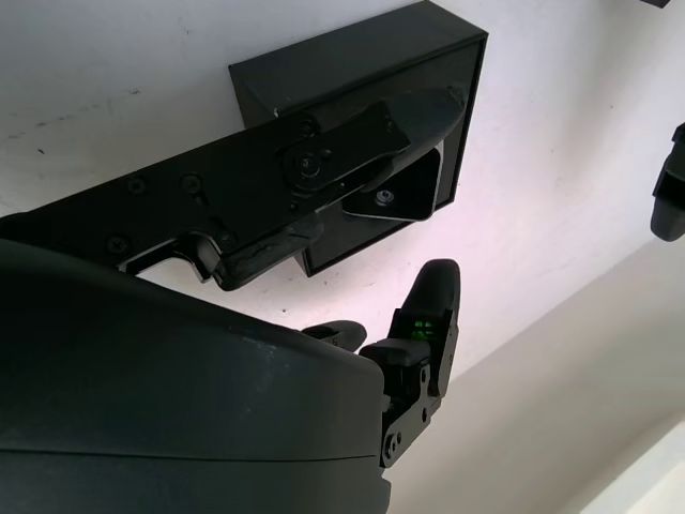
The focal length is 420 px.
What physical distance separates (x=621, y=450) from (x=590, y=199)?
707 millimetres

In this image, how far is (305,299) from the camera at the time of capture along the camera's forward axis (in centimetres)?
27.7

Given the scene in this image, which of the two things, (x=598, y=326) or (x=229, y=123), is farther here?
(x=598, y=326)

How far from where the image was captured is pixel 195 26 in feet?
0.431

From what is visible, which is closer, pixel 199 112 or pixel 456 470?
pixel 199 112

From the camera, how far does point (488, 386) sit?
979 millimetres

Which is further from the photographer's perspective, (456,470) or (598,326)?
(598,326)

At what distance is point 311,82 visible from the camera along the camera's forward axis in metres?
0.132

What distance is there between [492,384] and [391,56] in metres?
0.968

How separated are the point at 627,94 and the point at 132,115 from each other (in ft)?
1.165

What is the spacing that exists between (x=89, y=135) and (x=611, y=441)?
108.2cm

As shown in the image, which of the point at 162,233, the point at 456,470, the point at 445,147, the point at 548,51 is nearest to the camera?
the point at 162,233

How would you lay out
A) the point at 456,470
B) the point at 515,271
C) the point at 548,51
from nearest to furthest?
the point at 548,51 → the point at 515,271 → the point at 456,470

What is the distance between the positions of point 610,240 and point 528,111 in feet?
1.478

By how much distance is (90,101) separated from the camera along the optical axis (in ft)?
0.426

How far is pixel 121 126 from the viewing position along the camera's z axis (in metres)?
0.140

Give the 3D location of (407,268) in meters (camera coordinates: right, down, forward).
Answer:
(0.043, 0.008, 0.325)

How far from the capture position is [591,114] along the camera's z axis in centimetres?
31.6

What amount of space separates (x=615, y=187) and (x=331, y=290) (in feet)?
1.230

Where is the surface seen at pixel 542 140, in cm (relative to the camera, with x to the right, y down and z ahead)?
(13.9, -8.5, 30.3)

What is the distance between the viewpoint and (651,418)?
0.904 meters

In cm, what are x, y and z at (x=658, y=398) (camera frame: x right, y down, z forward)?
(68.3, 31.1, 92.4)

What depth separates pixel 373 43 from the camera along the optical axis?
0.481 ft
